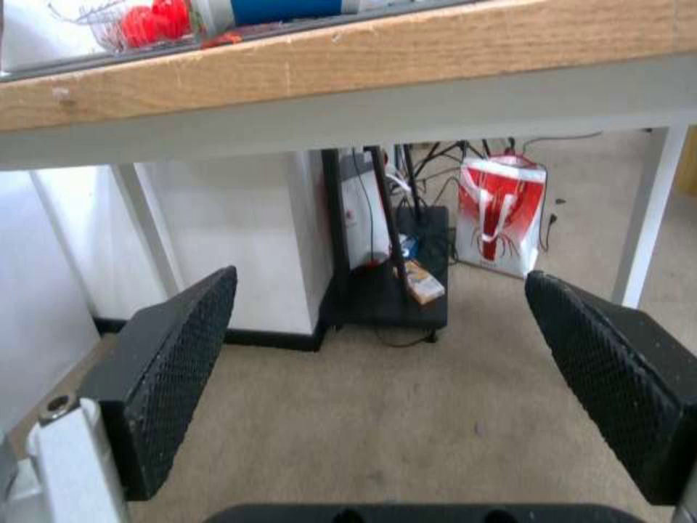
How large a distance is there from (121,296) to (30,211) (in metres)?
0.319

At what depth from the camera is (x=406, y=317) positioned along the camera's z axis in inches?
41.87

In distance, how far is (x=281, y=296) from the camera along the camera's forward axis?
107.2cm

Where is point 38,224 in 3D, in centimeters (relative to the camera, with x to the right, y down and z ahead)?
(-98.5, -9.6, 110.9)

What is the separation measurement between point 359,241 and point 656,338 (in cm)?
108.0

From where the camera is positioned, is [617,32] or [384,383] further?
[384,383]

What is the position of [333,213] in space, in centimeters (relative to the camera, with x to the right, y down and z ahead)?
(-4.5, -11.2, 105.2)

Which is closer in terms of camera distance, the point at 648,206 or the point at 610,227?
the point at 648,206

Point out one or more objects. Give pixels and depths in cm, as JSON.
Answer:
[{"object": "smaller red-and-white bag", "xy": [501, 222], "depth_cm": 120.0}]

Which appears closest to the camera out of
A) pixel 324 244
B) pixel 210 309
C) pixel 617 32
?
pixel 210 309

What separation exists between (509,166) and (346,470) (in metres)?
0.905

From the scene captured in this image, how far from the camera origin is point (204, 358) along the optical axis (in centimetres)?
9.2

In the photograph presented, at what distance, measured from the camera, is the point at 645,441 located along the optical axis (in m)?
0.074

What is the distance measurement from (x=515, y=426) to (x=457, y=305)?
15.70 inches

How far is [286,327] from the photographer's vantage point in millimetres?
1114

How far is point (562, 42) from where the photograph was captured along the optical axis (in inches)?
5.04

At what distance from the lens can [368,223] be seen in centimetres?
115.0

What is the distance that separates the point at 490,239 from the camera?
1242 millimetres
